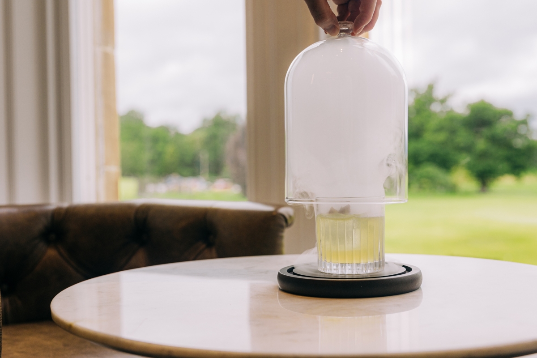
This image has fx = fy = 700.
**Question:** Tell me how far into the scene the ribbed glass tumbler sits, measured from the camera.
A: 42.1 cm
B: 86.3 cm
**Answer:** B

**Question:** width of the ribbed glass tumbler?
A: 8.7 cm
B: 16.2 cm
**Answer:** A

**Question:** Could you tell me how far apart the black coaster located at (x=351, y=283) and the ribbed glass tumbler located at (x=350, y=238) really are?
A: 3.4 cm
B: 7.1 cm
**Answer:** B

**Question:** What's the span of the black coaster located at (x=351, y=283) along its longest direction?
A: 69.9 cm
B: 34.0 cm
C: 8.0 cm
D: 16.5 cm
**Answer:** D

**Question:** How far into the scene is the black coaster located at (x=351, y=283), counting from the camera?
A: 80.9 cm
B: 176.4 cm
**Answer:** A

